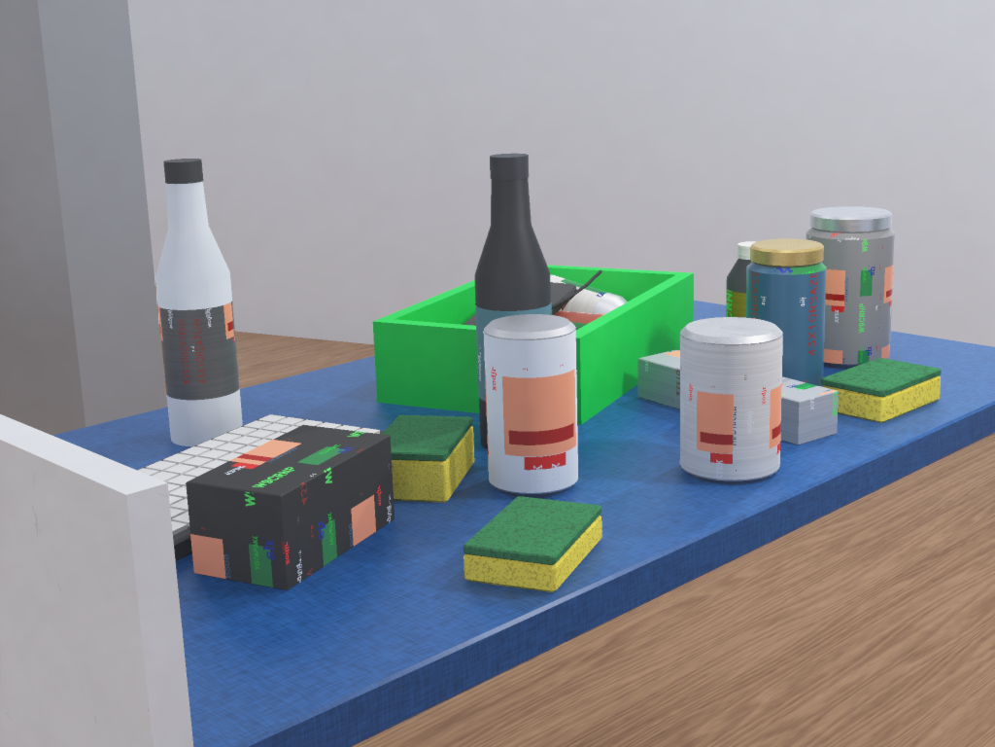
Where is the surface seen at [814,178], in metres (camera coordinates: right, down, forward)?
(0.821, -0.504, 3.533)

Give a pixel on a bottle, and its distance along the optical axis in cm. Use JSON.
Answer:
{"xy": [195, 315], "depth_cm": 109.6}

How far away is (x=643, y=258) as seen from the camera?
149.93 inches

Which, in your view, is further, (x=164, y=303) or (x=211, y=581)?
(x=164, y=303)

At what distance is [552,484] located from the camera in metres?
0.977

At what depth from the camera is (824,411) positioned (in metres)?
1.088

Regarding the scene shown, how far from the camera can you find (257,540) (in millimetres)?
835

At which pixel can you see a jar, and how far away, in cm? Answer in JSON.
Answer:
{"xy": [791, 301], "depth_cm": 114.3}

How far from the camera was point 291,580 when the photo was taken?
836 mm

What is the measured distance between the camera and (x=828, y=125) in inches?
137.19

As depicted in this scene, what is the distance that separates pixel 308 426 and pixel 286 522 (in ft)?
0.459

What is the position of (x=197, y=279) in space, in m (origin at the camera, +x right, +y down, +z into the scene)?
(-0.240, -0.075, 1.090)

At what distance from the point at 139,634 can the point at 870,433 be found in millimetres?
684

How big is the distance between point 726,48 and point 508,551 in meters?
2.957

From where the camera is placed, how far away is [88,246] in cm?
210.5

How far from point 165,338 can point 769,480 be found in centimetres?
49.4

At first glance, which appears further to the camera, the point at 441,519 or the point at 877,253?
the point at 877,253

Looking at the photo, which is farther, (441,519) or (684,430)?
(684,430)

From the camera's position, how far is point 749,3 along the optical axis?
3.502 meters
